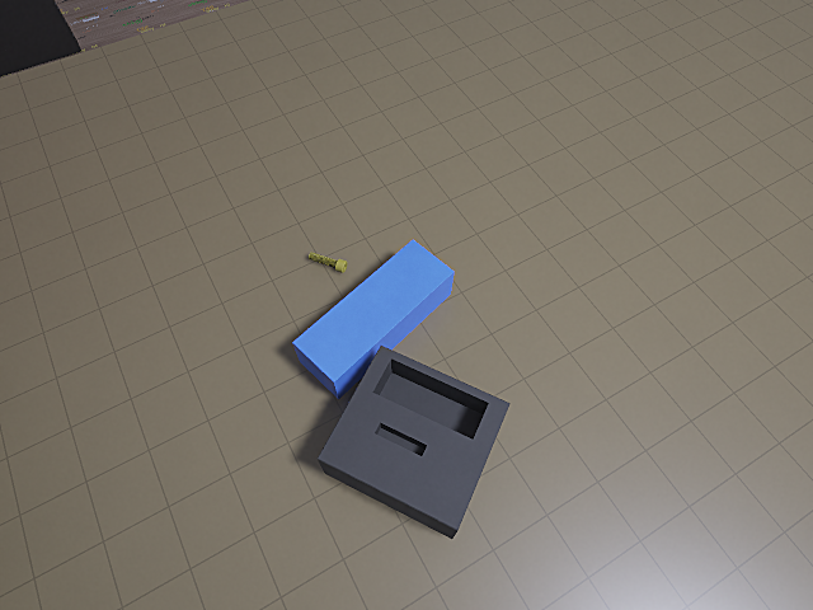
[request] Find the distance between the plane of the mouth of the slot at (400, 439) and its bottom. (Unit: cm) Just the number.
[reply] 1.0
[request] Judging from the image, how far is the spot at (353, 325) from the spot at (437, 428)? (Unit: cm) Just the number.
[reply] 8.6
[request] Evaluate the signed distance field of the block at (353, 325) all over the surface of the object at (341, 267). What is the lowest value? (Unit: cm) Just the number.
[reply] 3.0
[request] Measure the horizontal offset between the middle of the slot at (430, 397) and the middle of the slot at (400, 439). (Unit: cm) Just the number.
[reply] 3.0
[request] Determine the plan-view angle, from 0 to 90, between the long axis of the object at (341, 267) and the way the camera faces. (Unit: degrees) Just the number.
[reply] 70
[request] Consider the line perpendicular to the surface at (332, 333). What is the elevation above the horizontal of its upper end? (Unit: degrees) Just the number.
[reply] 90
